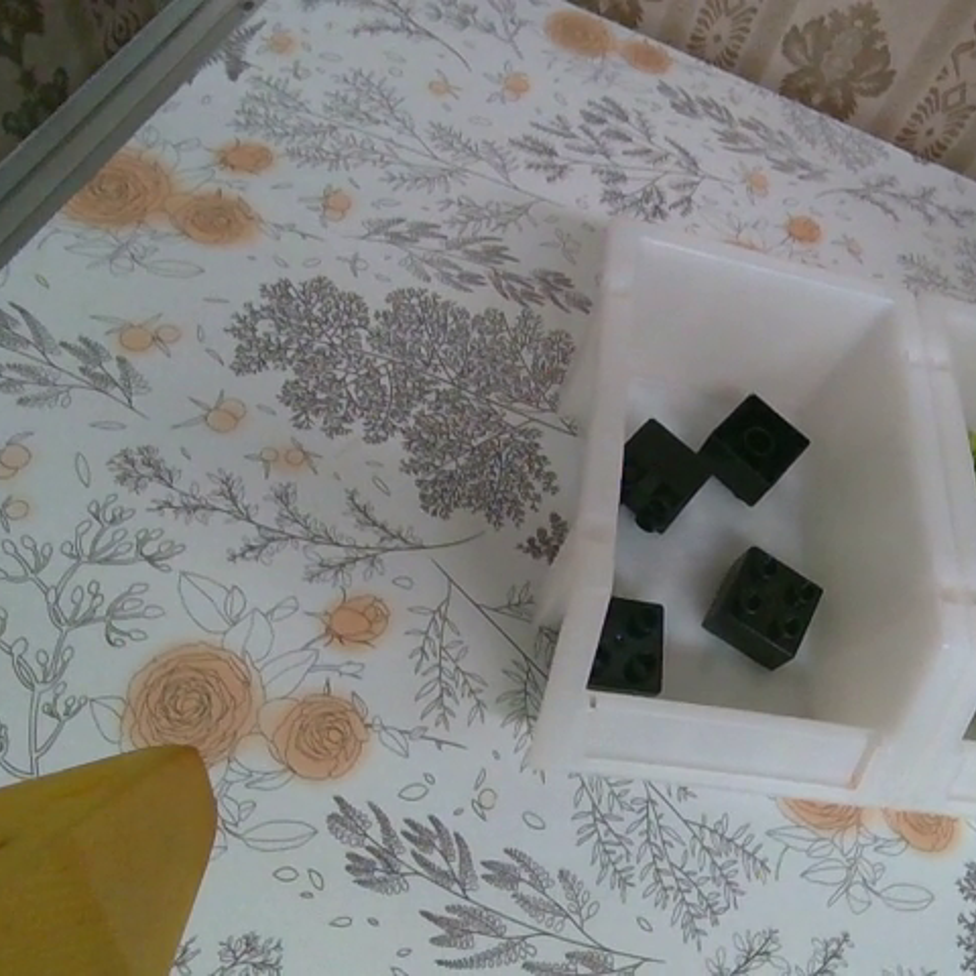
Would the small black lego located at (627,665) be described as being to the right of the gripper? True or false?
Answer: true
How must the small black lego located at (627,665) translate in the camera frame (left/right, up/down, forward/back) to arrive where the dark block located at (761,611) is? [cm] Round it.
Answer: right by 5 centimetres, up by 2 centimetres, forward by 2 centimetres
